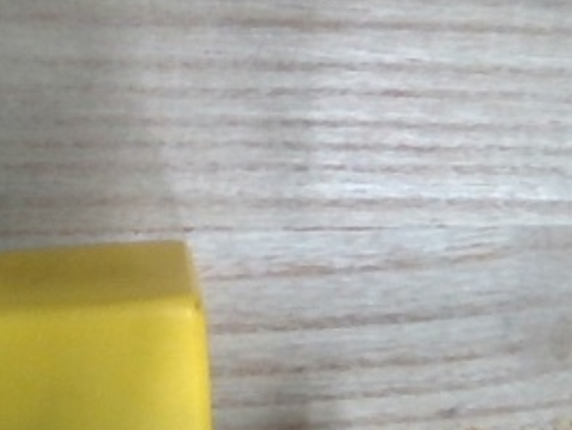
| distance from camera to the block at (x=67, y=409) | 14.5 cm |
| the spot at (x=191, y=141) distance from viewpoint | 19.2 cm |
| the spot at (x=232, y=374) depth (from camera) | 20.4 cm |
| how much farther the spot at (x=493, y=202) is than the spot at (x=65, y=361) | 6.3 cm |
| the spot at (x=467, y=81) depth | 20.0 cm |
